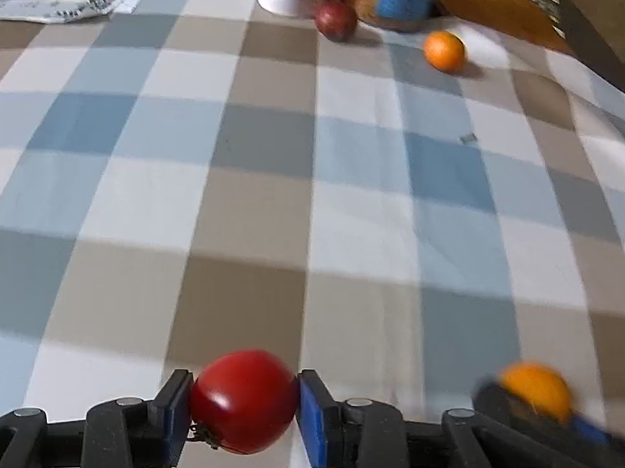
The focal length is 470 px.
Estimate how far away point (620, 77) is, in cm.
42.9
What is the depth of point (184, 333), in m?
0.22
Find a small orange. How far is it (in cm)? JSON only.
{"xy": [444, 49], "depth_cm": 34.0}
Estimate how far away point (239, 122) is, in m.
0.30
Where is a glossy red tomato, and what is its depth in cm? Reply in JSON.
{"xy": [246, 396], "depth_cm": 13.4}
